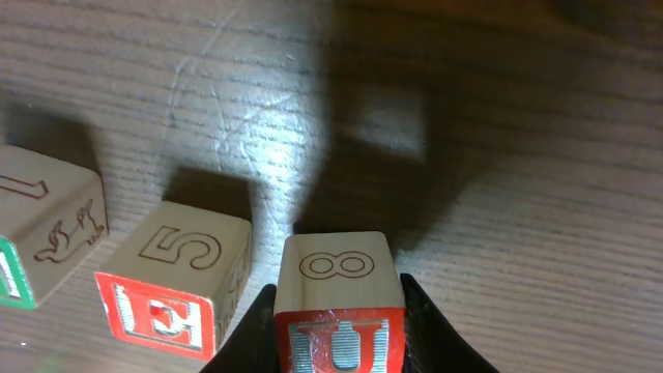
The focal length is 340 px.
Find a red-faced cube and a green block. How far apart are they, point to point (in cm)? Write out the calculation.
Red-faced cube: pixel (339, 307), depth: about 7.6 cm
Green block: pixel (17, 298), depth: about 9.0 cm
Offset in the image plane: about 8.6 cm
Depth offset = 9.0 - 7.6 = 1.4 cm
Straight-line distance = sqrt(offset in the image plane^2 + depth offset^2) = sqrt(8.6^2 + 1.4^2) = 8.7 cm
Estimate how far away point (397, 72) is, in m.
0.075
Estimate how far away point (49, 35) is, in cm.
8.1
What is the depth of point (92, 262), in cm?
12.6
